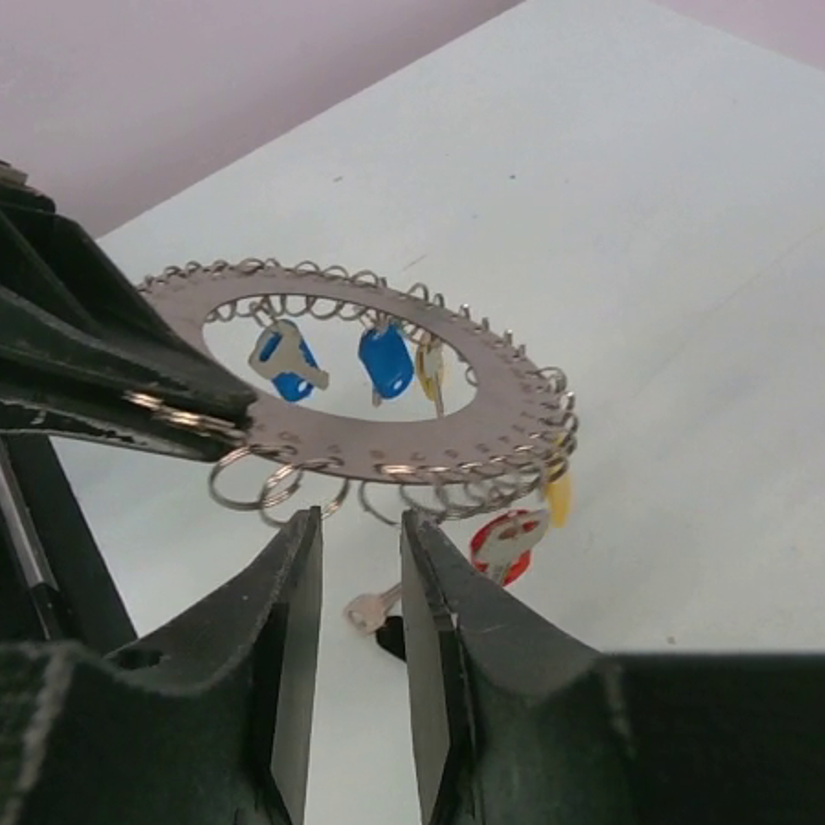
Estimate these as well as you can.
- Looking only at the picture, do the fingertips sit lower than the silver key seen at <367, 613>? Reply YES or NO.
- NO
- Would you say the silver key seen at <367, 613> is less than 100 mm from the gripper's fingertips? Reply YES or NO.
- NO
